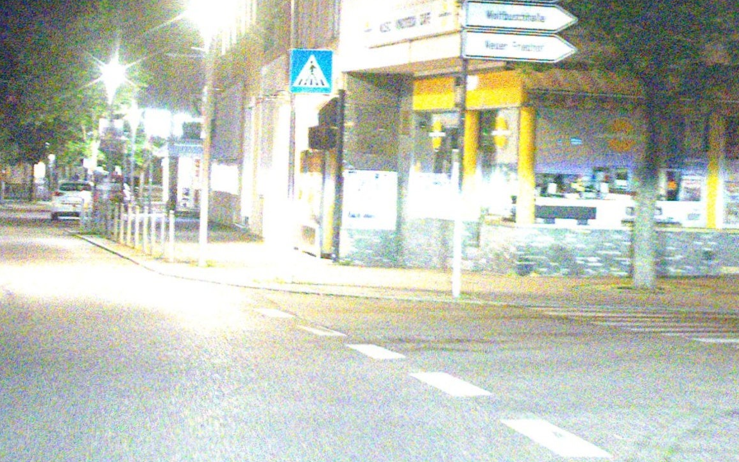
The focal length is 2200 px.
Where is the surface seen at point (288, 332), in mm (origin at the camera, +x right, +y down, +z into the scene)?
(-734, 905, 19883)

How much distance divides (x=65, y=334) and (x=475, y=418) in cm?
754

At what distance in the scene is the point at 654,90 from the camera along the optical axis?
31.3m

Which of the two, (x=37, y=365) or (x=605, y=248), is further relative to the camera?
(x=605, y=248)

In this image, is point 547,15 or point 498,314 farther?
point 547,15

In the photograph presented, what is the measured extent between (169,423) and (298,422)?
2.39 ft

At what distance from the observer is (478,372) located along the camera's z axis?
1552 cm

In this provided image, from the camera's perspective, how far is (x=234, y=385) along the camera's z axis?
14.5m

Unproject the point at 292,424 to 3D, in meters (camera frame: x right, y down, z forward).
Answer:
(-0.43, 1.08, 12.41)

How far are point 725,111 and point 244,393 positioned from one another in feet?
61.5

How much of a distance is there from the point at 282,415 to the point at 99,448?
178 cm

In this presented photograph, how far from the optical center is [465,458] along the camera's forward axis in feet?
36.3

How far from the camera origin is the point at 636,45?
2863 cm

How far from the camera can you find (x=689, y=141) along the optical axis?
33987 millimetres

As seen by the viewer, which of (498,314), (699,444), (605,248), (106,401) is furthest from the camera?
(605,248)

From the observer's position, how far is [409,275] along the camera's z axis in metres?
31.6

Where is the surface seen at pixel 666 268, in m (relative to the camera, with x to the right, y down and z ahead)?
(3.87, 0.48, 28.54)

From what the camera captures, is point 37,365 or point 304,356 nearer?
point 37,365

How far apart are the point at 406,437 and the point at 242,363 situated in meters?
4.57

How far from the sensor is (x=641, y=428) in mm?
12064

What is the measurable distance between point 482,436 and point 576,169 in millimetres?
21362

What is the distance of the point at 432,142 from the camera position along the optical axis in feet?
126

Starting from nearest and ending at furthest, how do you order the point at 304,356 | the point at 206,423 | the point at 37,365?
the point at 206,423 → the point at 37,365 → the point at 304,356
